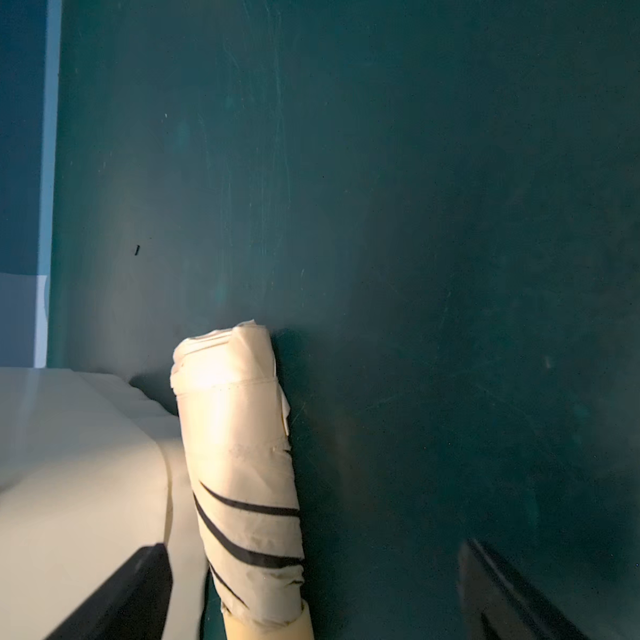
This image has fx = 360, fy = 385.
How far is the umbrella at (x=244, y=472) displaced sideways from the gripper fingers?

left 3.0 cm

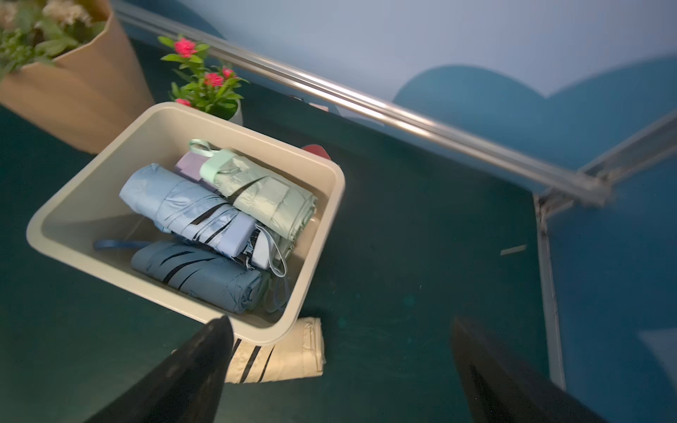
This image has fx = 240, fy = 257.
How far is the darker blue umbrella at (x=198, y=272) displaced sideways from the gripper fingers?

left 18.0 cm

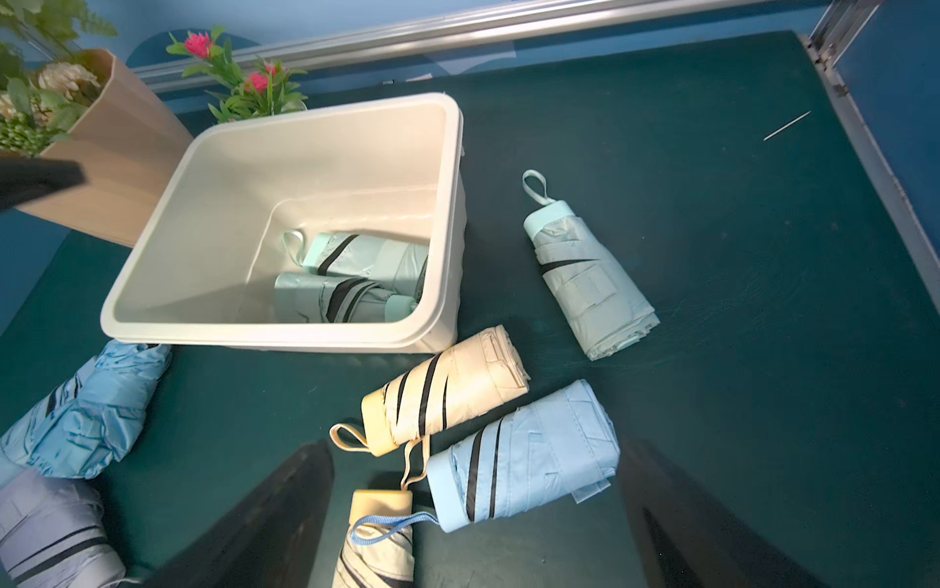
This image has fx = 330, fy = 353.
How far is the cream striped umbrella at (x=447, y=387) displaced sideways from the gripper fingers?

left 2.2 cm

